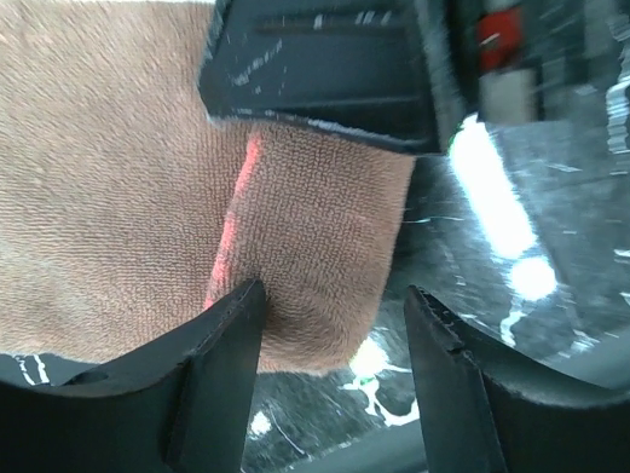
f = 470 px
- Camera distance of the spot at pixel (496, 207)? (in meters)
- Approx. 0.162m.
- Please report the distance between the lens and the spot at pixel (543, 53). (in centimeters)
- Approx. 6.6cm.
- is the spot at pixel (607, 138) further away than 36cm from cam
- No.
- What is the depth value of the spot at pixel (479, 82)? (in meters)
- Approx. 0.081m.
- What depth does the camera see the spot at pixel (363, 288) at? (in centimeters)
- Approx. 15.3cm.
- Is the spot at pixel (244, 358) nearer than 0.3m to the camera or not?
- Yes.
